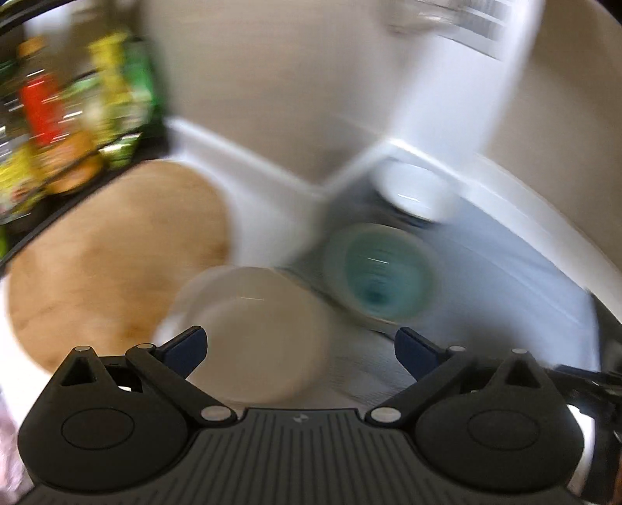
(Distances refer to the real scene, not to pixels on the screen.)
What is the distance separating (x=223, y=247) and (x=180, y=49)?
286 mm

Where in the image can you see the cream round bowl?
(249, 330)

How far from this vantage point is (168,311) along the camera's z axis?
0.258 meters

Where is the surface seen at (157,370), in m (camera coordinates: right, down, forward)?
(-0.046, 0.035, 0.076)

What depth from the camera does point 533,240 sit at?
1.384 ft

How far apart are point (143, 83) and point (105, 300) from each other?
0.997ft

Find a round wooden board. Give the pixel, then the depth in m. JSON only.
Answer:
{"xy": [109, 253], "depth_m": 0.280}

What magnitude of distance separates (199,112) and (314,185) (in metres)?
0.208

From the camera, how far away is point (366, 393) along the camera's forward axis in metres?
0.238

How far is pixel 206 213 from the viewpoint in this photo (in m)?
0.336

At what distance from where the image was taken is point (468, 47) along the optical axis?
268 millimetres

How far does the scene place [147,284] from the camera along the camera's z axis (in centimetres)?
26.9

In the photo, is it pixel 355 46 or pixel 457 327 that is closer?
pixel 355 46

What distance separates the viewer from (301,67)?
0.228m

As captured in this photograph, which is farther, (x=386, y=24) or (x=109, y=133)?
(x=109, y=133)

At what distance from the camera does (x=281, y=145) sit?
0.305 metres

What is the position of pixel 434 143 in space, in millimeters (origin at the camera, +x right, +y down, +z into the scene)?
(207, -185, 401)

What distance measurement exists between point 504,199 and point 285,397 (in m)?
0.555

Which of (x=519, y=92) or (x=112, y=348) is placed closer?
(x=112, y=348)
